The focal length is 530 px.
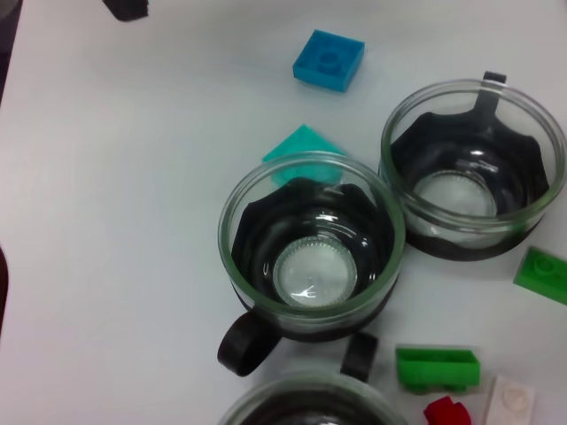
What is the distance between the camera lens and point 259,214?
242 millimetres

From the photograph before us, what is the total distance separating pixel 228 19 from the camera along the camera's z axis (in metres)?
0.35

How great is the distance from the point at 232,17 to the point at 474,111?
17.7 centimetres

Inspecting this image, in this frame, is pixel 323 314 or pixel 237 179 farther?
pixel 237 179

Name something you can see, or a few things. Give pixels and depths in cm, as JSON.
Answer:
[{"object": "white block", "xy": [509, 403], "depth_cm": 21.3}]

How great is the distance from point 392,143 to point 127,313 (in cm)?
14.9

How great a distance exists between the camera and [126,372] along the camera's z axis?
244 millimetres

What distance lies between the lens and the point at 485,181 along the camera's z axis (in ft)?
0.89

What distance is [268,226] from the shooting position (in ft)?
0.81

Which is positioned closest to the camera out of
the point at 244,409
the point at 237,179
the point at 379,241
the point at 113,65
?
the point at 244,409

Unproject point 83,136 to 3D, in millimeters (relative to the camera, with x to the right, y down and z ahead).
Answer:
(-120, -45, 315)

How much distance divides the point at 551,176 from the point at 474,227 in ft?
0.14

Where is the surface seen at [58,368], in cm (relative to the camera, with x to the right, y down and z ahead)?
(-10.5, 7.1, 24.8)

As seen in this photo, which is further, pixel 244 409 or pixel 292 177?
pixel 292 177

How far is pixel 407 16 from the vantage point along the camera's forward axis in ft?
1.11

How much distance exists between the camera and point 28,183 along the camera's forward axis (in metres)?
0.30

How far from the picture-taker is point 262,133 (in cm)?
30.4

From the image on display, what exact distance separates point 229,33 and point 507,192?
198mm
